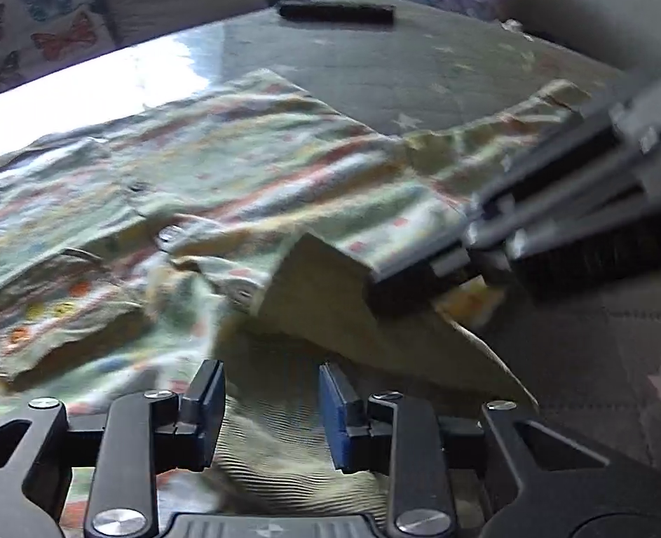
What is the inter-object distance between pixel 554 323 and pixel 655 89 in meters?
0.129

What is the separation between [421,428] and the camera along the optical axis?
90 millimetres

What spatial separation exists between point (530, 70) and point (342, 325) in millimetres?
453

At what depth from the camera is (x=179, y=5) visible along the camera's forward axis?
166.4cm

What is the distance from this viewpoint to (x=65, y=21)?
4.736ft

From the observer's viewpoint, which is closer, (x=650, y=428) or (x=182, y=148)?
(x=650, y=428)

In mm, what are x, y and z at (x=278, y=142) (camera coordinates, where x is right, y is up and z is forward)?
(-37, 92, 371)

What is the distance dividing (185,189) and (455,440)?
0.278m

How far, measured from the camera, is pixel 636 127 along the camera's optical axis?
0.453 feet

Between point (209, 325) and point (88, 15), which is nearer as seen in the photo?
point (209, 325)

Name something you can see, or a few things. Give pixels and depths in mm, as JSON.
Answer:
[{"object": "black remote", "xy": [336, 12], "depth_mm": 653}, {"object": "round table", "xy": [409, 63], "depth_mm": 516}]

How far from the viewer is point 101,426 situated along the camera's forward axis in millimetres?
90

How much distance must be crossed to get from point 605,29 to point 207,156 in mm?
1592

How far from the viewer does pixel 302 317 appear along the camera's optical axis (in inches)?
7.68

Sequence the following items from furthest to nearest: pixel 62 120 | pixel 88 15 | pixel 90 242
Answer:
pixel 88 15 → pixel 62 120 → pixel 90 242

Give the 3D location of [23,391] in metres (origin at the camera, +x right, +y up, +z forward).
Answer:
(-0.138, -0.057, 0.203)

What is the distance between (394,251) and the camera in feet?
0.899

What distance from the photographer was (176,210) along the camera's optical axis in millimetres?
305
